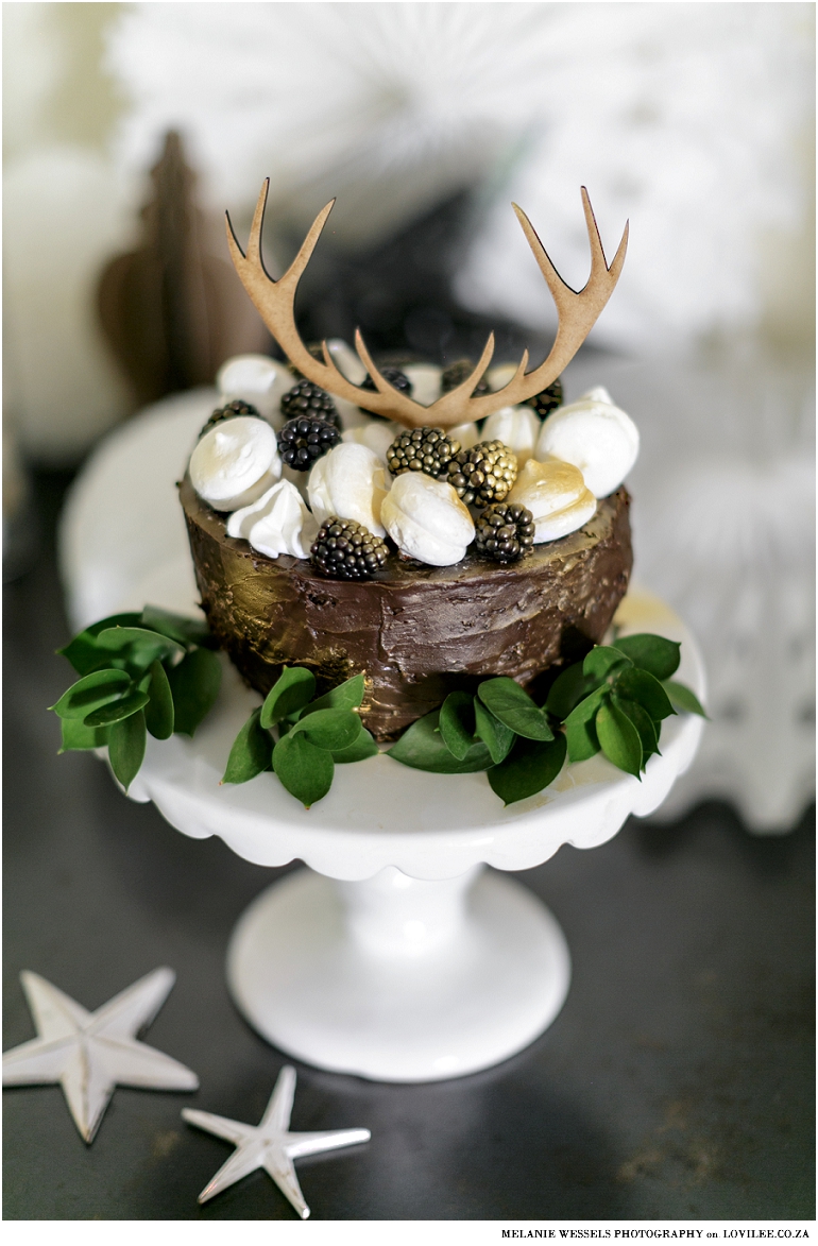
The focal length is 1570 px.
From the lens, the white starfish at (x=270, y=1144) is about 65.1 centimeters away.
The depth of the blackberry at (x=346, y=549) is 56.9 centimeters.
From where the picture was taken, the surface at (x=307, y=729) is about 57.9 centimeters away.
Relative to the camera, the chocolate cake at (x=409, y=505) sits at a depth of 57.2 centimeters.
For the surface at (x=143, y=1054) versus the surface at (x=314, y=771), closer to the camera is the surface at (x=314, y=771).
